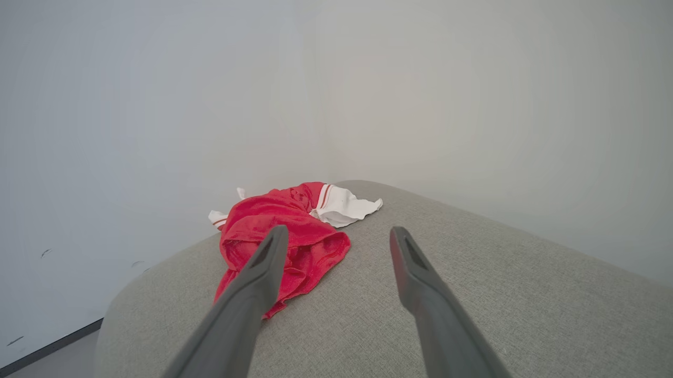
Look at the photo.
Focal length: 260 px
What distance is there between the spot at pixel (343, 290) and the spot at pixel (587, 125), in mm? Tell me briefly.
415 millimeters or so.
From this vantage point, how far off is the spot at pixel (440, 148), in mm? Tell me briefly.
That's 557 millimeters.
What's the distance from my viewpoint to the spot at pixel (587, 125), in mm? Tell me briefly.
364 millimeters.
